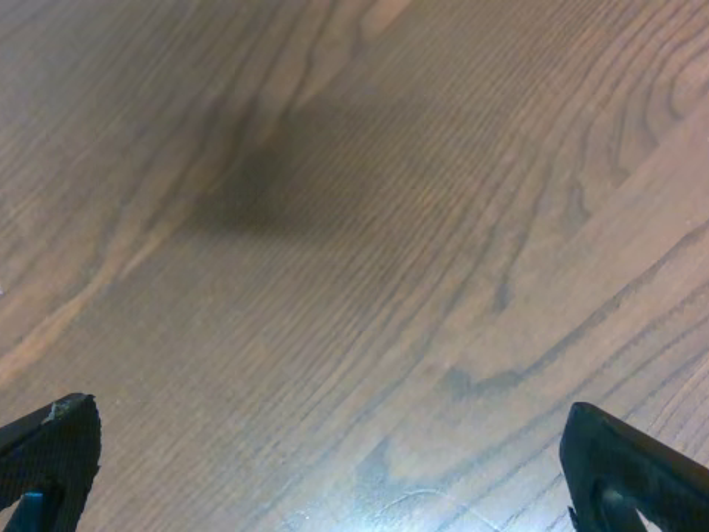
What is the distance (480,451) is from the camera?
0.274 m

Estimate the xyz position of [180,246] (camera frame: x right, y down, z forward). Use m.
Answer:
(-0.110, -0.013, 0.296)

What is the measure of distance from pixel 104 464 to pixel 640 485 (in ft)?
0.947

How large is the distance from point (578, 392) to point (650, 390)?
4.0 centimetres

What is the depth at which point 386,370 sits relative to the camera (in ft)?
0.926

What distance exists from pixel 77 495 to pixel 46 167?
29.1 cm

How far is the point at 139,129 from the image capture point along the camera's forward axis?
311mm

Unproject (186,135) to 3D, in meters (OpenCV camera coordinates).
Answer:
(-0.111, -0.086, 0.309)

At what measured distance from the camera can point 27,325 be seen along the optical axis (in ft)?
0.946

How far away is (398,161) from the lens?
11.97 inches

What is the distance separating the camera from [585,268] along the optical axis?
29.2cm

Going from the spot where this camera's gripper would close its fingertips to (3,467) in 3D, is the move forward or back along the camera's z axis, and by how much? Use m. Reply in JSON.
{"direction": "back", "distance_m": 0.029}

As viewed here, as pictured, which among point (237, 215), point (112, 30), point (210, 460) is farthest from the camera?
point (112, 30)

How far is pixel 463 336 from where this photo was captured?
0.936 ft

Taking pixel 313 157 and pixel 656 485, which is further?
pixel 313 157

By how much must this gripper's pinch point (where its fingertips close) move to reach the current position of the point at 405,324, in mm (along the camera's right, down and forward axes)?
(36, 0, 192)

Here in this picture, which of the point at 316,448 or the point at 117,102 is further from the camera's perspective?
the point at 117,102

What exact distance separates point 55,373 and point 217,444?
0.111m

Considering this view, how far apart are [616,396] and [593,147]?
5.89 inches

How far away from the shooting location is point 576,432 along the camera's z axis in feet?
0.308

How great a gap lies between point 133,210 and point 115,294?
55mm

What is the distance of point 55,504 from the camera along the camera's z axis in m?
0.080

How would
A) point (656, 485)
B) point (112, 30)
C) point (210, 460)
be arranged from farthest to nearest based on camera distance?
point (112, 30)
point (210, 460)
point (656, 485)

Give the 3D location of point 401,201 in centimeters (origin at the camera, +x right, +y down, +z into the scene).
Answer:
(2.8, -4.0, 29.9)

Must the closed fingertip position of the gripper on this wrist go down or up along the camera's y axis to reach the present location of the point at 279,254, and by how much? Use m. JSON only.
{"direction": "up", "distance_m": 0.041}

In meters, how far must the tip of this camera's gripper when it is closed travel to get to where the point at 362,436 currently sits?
0.192
